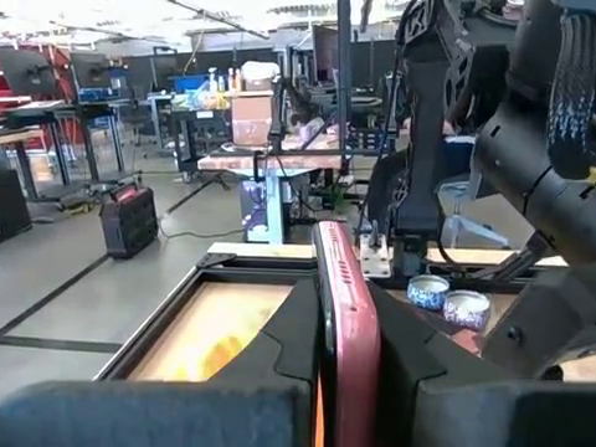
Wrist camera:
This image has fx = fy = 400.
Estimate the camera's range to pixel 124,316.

About 2.31 m.

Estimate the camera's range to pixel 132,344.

About 0.56 m.

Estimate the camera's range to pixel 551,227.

About 0.18 m.

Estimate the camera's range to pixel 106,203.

About 3.11 m.

